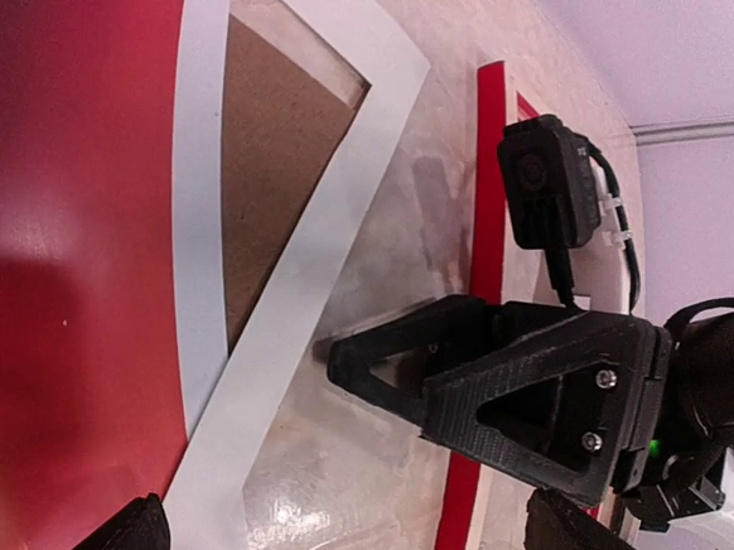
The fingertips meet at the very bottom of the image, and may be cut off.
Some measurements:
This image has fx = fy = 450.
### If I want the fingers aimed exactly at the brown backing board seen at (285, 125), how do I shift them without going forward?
left 2.1 centimeters, then up 7.8 centimeters

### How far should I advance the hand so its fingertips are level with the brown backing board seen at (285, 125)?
11.0 centimeters

